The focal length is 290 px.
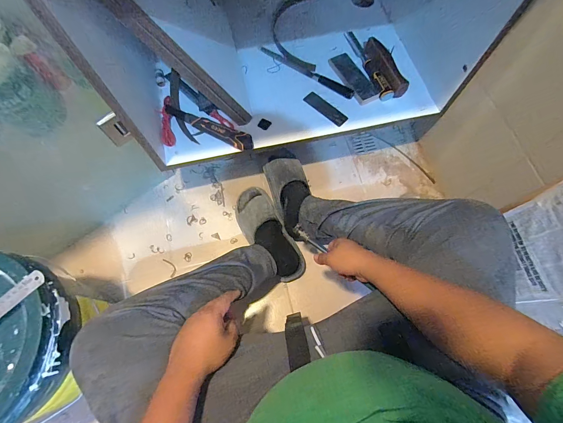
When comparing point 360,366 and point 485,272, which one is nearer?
point 360,366

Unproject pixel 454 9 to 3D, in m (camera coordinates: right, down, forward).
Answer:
(0.419, -0.490, 0.693)

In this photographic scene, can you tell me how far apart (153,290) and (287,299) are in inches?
14.01

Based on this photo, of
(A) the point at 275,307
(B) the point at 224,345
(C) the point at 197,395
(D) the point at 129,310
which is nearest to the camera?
(C) the point at 197,395

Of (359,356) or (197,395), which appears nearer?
(359,356)

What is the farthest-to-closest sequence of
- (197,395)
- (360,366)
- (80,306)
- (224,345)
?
(80,306)
(224,345)
(197,395)
(360,366)

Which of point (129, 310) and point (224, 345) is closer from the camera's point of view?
point (224, 345)

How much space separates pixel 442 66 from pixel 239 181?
2.131ft

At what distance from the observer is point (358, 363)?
0.327 metres

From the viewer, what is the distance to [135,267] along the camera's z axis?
795 millimetres

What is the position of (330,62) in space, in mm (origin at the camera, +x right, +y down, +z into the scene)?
(147, -446, 858)

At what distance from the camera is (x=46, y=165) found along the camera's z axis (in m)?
0.989

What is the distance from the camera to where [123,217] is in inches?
33.67

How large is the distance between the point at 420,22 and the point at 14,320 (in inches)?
44.31

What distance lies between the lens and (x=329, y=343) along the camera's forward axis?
452 mm

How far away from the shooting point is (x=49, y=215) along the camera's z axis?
3.395ft

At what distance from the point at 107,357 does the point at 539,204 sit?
2.355 feet

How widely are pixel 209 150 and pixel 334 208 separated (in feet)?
1.161

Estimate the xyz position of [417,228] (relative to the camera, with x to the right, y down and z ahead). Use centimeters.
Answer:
(25.7, 3.2, 53.9)

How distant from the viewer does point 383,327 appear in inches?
17.18

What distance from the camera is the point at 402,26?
859 mm

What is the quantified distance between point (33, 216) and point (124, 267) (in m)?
0.533

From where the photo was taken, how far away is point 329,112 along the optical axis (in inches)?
31.48
